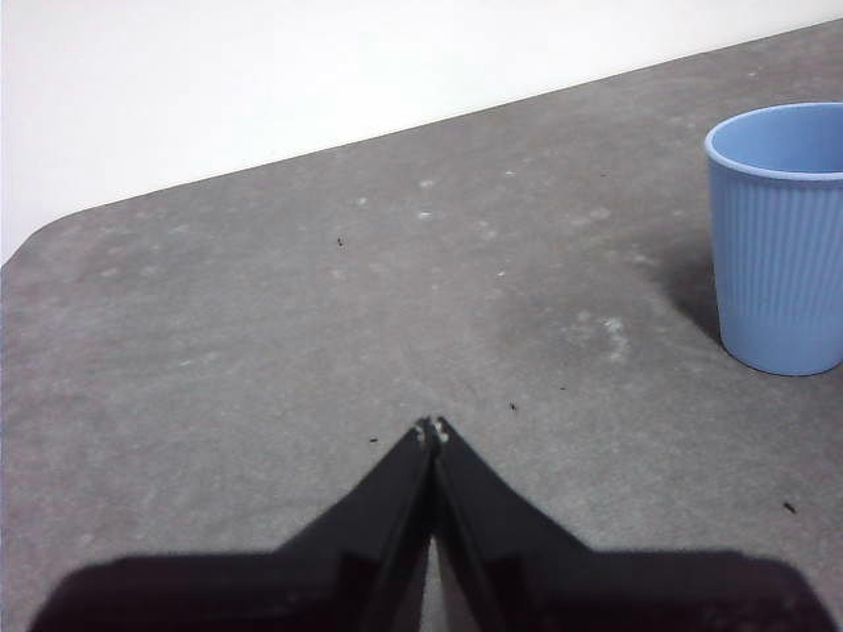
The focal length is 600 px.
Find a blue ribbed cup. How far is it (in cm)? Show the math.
Location: (773, 157)
Endpoints: (773, 107), (773, 371)
Size in pixels = 371 − 107 = 264 px
Real size ≈ 12.4 cm
Depth = focal length × real size / size in pixels = 600 × 12.4 / 264 = 28.2 cm
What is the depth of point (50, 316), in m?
0.489
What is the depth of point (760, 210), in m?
0.241
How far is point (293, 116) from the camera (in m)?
0.715
